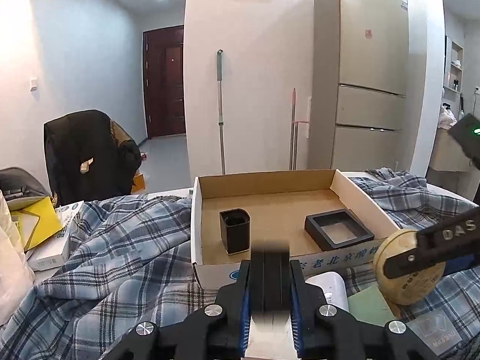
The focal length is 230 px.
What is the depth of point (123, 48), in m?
2.244
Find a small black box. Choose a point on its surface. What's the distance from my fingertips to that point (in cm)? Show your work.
Where the fingertips would meet: at (269, 267), depth ≈ 13.1 cm
Small black box: at (233, 220), depth ≈ 25.8 cm
Forward = object depth - fingertip depth = 25.8 - 13.1 = 12.7 cm
Right of the fingertips ≈ -4.1 cm
Down from the fingertips ≈ -2.0 cm
Total distance = √(forward² + right² + down²) = √(12.7² + (-4.1)² + (-2.0)²) = 13.5 cm
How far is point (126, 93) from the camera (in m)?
2.681
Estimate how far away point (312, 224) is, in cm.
28.4
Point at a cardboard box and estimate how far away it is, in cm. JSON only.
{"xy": [277, 200], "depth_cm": 36.3}
